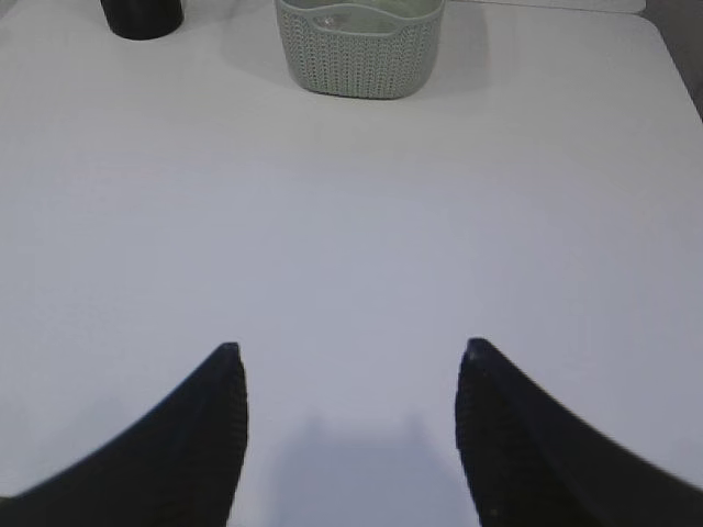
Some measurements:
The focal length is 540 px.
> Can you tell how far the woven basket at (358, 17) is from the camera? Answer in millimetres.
448 millimetres.
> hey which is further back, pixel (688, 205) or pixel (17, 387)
Pixel (688, 205).
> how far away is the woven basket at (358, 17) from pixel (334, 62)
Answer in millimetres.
50 millimetres.
